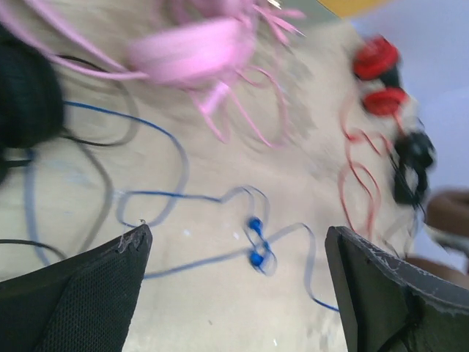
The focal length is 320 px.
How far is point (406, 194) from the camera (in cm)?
72.7
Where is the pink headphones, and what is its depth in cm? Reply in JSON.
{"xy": [198, 54], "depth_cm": 25.5}
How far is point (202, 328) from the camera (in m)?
0.349
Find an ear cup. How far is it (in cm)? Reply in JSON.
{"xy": [14, 81], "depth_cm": 19.0}
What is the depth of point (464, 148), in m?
0.850
